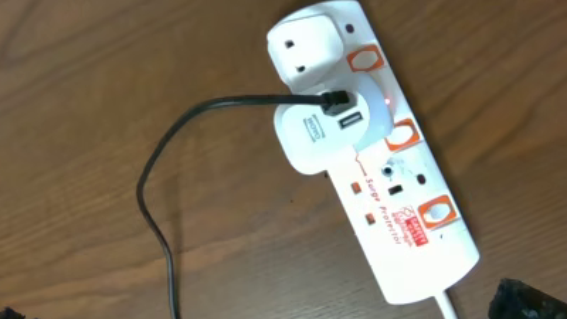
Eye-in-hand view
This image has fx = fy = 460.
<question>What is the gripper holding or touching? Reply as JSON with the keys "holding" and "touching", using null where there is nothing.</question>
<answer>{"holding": null, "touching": null}</answer>
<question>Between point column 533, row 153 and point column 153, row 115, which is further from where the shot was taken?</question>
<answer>point column 153, row 115</answer>
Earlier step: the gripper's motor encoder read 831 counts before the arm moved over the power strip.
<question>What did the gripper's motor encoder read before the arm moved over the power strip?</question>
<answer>831 counts</answer>
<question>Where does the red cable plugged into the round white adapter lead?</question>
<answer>The cable is black, not red; it runs left, then down out of view.</answer>
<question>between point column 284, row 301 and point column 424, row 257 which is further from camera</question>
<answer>point column 284, row 301</answer>
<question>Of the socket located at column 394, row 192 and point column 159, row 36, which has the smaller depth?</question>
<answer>socket located at column 394, row 192</answer>
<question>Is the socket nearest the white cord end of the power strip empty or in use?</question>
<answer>It is empty, with nothing plugged into it.</answer>
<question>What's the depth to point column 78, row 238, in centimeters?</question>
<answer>39</answer>
